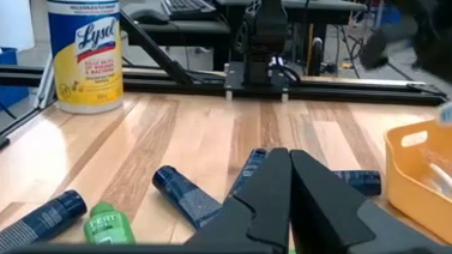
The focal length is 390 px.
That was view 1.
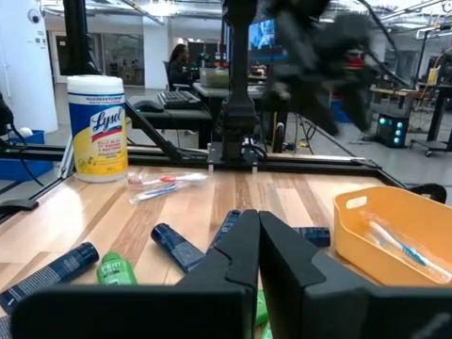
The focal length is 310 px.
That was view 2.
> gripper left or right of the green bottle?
Right.
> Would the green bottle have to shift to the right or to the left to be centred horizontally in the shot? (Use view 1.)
Right.
